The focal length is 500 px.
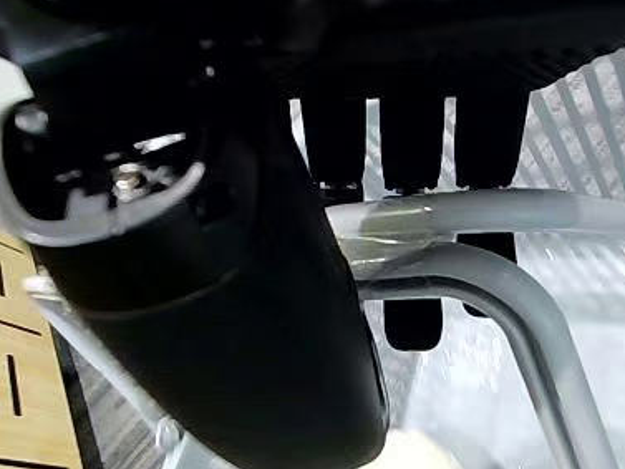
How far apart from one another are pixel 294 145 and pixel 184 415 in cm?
4.3

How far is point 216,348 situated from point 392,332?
7.3 cm

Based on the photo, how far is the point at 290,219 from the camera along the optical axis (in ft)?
0.205

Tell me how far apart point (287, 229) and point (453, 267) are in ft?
0.151

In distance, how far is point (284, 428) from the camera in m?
0.078

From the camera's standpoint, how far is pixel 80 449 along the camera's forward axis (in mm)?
1159

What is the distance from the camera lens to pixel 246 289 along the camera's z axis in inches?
2.37

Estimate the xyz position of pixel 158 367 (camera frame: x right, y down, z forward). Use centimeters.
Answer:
(-2.0, 1.7, 6.7)

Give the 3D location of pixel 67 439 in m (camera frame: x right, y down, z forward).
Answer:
(-0.525, 0.445, 1.132)

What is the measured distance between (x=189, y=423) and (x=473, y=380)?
1.013ft

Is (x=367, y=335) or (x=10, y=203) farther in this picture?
(x=367, y=335)

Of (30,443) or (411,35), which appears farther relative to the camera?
(30,443)

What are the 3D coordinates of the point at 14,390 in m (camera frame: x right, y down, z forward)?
(-0.653, 0.346, 1.176)

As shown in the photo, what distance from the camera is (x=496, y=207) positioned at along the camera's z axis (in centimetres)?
9.7

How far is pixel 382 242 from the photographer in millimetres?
97

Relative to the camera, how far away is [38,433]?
3.606 ft

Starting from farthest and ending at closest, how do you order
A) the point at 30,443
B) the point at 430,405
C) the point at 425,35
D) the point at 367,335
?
the point at 30,443 > the point at 430,405 > the point at 367,335 > the point at 425,35

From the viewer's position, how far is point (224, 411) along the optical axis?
0.074 m

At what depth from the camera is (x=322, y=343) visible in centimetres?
7.1

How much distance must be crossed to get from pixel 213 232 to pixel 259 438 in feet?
0.132

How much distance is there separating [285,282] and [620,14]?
48 mm

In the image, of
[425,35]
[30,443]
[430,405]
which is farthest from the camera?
[30,443]
